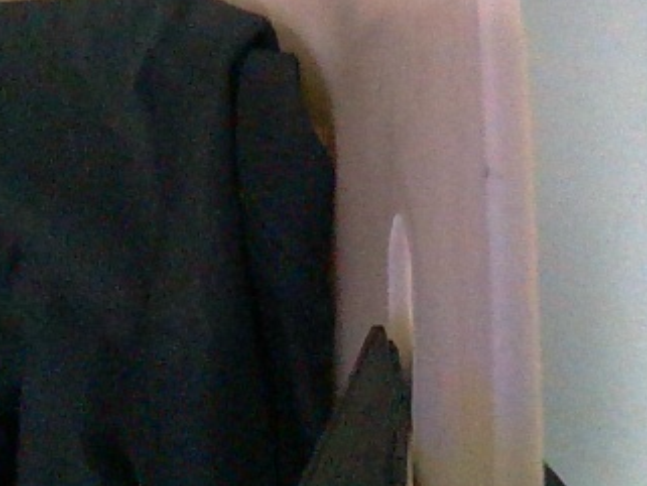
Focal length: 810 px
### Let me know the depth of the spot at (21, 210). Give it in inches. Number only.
7.6

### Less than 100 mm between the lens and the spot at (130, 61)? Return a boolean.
False

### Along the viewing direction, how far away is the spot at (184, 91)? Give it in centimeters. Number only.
18.5

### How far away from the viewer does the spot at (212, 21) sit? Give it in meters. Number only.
0.187

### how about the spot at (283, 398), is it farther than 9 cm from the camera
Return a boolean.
True

